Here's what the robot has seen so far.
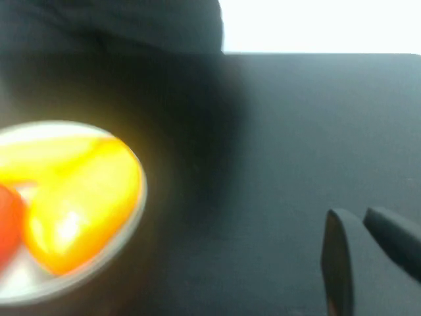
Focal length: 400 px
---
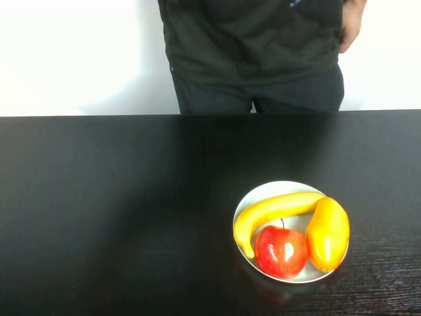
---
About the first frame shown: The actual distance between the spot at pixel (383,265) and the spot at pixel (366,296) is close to 0.6 inches.
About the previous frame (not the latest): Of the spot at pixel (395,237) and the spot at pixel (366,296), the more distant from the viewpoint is the spot at pixel (395,237).
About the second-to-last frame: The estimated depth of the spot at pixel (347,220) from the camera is 4.2 inches.
